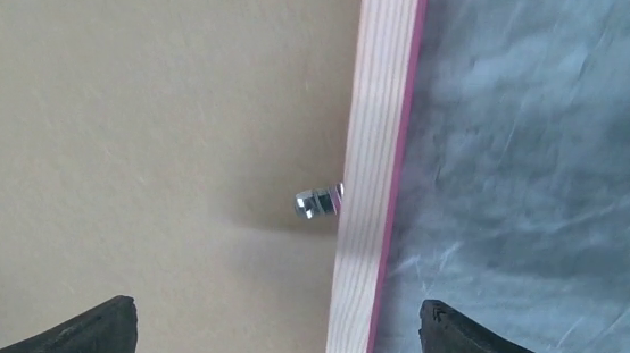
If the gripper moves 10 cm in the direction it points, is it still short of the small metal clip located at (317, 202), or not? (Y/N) N
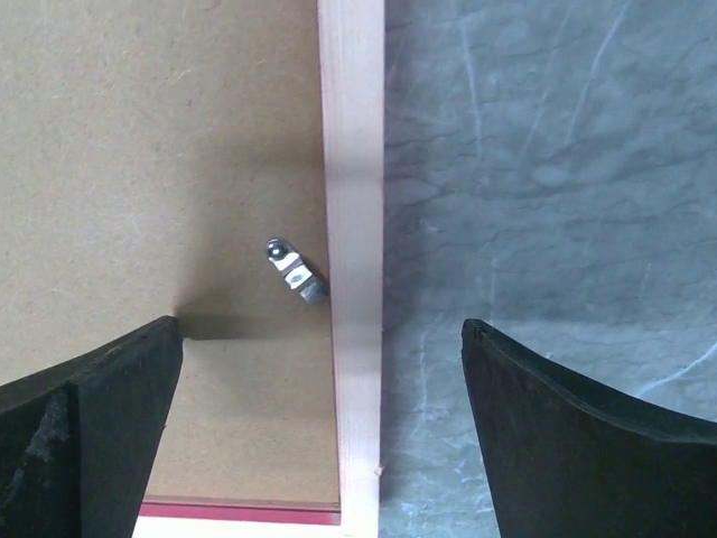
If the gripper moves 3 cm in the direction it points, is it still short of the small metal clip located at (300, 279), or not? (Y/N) N
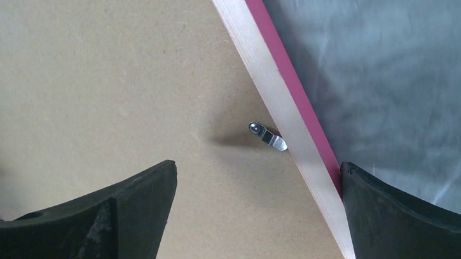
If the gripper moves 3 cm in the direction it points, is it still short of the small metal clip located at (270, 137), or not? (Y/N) N
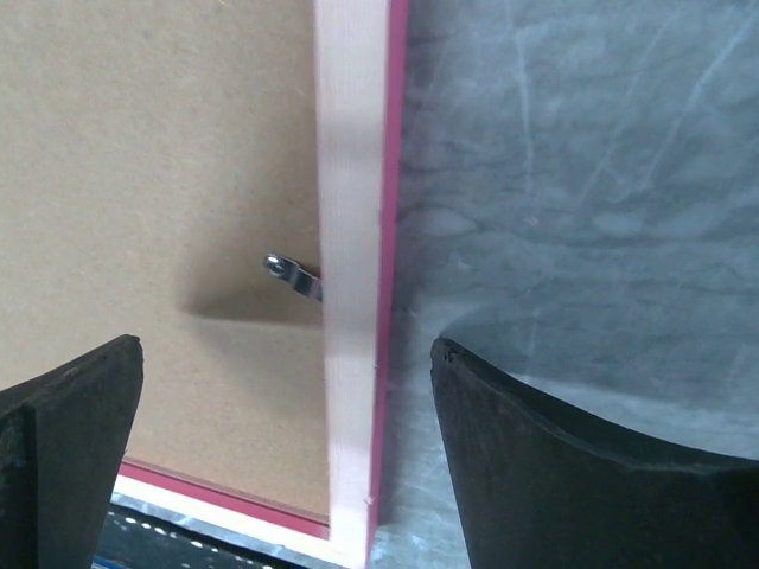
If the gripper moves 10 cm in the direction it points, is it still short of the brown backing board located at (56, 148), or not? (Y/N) N
